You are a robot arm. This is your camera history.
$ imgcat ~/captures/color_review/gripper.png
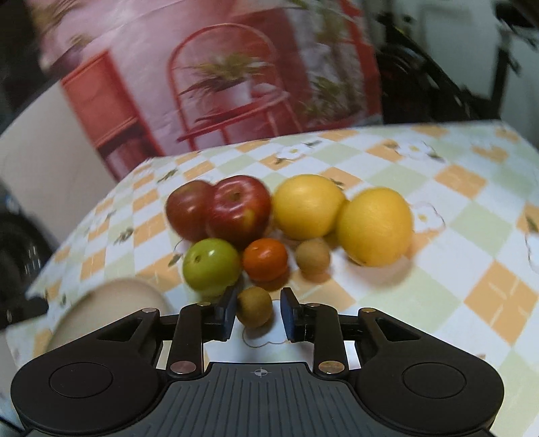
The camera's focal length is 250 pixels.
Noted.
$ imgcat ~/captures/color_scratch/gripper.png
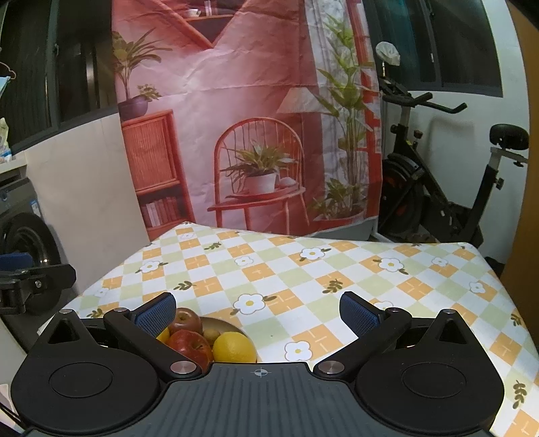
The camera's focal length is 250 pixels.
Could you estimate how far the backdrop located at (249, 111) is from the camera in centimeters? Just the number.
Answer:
92.1
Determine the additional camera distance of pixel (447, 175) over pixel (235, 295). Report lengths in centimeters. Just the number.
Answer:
67.6
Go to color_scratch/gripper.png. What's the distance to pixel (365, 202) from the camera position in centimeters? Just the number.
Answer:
128.4
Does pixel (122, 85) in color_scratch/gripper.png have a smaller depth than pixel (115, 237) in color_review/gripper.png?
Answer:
no
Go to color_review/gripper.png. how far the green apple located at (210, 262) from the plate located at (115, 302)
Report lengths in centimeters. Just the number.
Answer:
12.5
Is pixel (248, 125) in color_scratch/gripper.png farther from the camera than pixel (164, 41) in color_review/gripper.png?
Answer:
yes
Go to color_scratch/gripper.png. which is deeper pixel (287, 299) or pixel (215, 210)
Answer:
pixel (215, 210)
